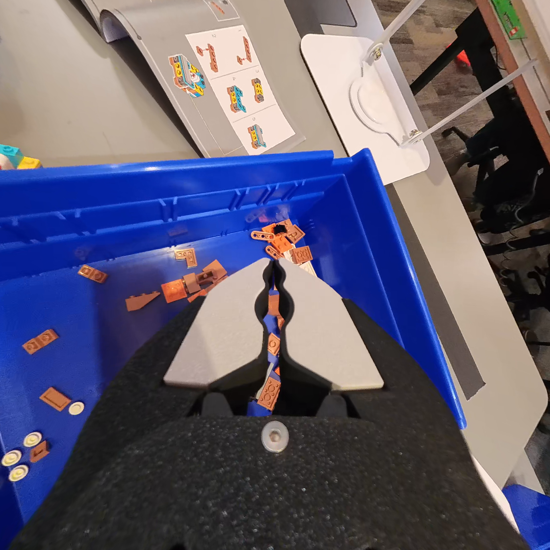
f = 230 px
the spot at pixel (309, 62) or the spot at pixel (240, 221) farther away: the spot at pixel (309, 62)
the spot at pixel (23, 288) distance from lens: 0.161 m
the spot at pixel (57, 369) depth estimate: 0.161 m
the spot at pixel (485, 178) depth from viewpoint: 1.793 m
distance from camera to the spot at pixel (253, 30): 0.281 m
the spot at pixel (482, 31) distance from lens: 1.027 m
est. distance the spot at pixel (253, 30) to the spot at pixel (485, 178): 2.292 m
